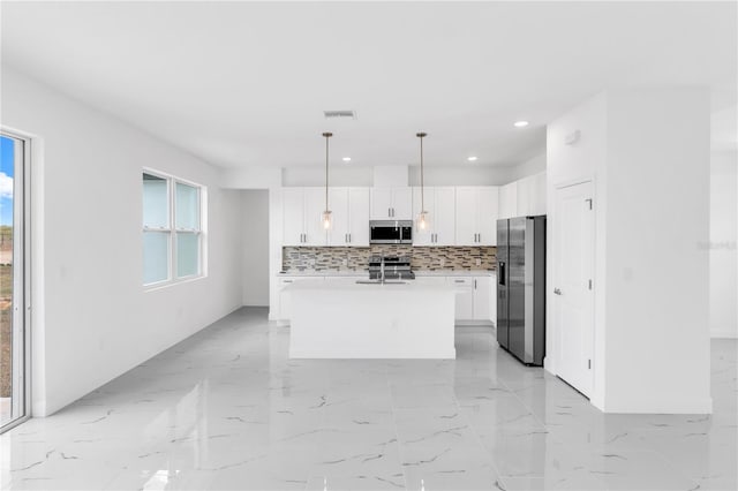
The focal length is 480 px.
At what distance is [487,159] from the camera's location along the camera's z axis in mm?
7332

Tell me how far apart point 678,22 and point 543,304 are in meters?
3.13

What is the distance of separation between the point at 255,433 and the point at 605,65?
360cm

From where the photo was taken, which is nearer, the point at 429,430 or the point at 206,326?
the point at 429,430

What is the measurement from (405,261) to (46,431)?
5741mm

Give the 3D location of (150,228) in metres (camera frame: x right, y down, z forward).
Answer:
(-2.67, -0.20, 5.84)

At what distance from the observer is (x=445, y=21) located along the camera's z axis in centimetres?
268

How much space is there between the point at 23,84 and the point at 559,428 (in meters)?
4.71

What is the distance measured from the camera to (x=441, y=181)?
325 inches

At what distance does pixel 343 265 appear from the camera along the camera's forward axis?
331 inches

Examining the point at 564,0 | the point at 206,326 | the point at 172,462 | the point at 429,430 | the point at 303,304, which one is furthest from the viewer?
the point at 206,326

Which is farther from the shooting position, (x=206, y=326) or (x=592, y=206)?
(x=206, y=326)

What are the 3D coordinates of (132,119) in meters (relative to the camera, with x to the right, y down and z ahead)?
(-2.41, -1.29, 4.86)

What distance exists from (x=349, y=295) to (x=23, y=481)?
357cm

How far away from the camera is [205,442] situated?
3.28 meters

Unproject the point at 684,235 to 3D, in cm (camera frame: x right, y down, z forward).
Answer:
(256, -8, 387)

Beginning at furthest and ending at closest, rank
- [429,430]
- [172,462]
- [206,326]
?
[206,326] > [429,430] > [172,462]

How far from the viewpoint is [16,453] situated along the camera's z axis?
10.2ft

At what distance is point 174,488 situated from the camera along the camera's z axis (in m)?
2.68

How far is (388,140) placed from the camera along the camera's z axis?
589cm

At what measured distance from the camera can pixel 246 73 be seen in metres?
3.52

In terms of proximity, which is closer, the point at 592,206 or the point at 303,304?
the point at 592,206

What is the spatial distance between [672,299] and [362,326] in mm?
3216
